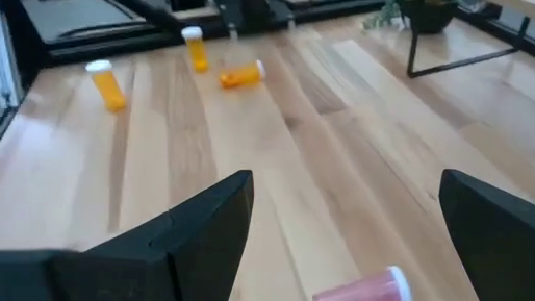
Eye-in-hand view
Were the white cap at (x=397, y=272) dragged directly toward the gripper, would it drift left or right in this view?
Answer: left
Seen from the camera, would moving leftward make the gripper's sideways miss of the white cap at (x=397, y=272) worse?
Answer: yes
